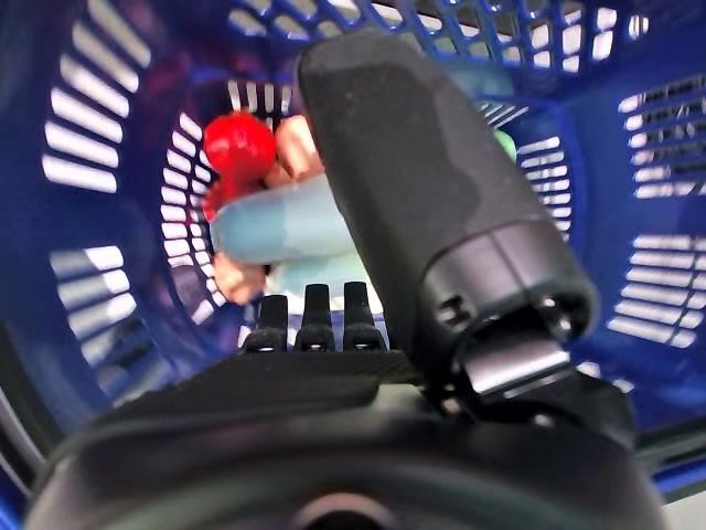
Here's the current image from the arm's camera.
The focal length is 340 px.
1. How far apart, point to point, are the point at 661,467 and the point at 607,177? Report lengths in mm. No need to be exact. Leave out the unit.
236
2. Which would the camera see as farther away: the point at 661,467 or the point at 605,332?
point at 605,332
3. How far back from the lens is the point at 672,122? Report lengths in mm. No need to be exact. Leave out the unit.
257
4. Looking at this photo, is the point at 607,177 or the point at 594,56 farther from where the picture was taken?
point at 607,177
5. At what distance from the camera does the point at 663,244 appear? Report lengths in mm. No need to be exact. Leave out the unit.
270
6. How far away does the point at 677,51 sit from the point where this was shot? Report lengths in mm. No need to be exact. Leave out the unit.
234
7. what's the real distance the point at 677,51 to the point at 605,332
Report lengths in mm. No need to be exact. Leave out the unit.
222
